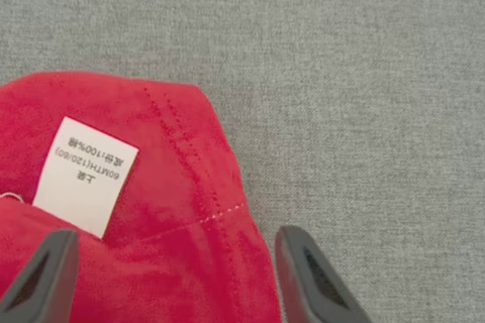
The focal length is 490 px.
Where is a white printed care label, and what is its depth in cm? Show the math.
Pixel: (92, 157)
Edge pixels: (45, 160), (119, 192)
Size in pixels = sqrt((119 - 45)**2 + (192 - 160)**2) = 81 px
Actual size ~ 2.6 cm
Distance from the camera = focal length * actual size / size in pixels = 490 * 2.6 / 81 = 15.7 cm
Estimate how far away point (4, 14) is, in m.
0.19
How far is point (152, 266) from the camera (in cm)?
16.1
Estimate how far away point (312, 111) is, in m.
0.18
